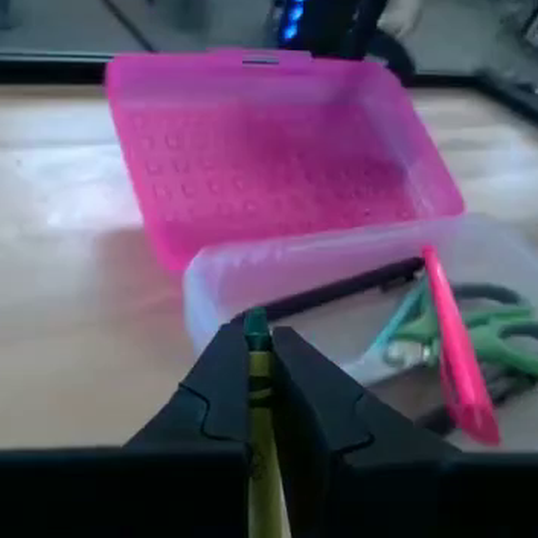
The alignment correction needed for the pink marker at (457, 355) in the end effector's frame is 4 inches to the right and 2 inches down.
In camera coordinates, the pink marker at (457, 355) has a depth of 9 inches.
